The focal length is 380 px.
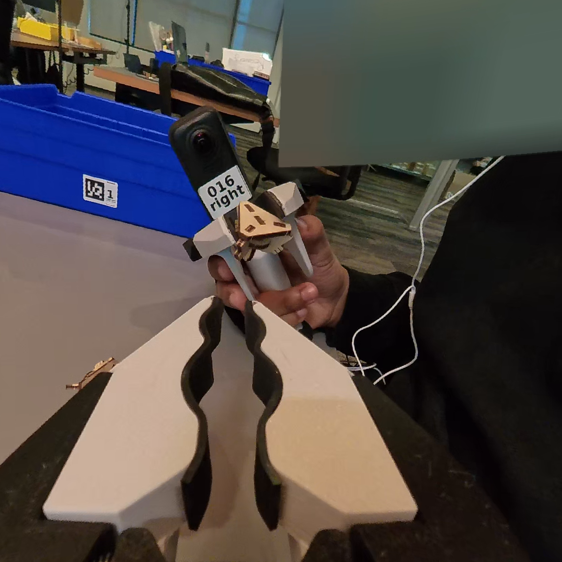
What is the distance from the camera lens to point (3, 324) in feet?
0.812

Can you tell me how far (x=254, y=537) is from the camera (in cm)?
17.0

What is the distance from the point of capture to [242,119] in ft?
5.402

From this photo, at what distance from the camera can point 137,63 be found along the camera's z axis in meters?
1.889

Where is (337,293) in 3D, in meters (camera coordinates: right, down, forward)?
(0.048, 0.015, 0.341)

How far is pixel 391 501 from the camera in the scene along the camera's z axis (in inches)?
2.49

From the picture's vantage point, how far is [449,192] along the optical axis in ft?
16.041

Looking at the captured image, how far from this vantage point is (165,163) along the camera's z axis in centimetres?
43.1

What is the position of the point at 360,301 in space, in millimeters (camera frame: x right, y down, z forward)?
(72, 24, 365)

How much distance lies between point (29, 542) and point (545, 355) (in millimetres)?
255

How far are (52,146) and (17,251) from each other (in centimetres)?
14.1

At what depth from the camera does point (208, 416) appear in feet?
0.761

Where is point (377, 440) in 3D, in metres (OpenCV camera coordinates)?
(0.019, 0.033, 0.076)

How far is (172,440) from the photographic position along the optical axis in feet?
0.232
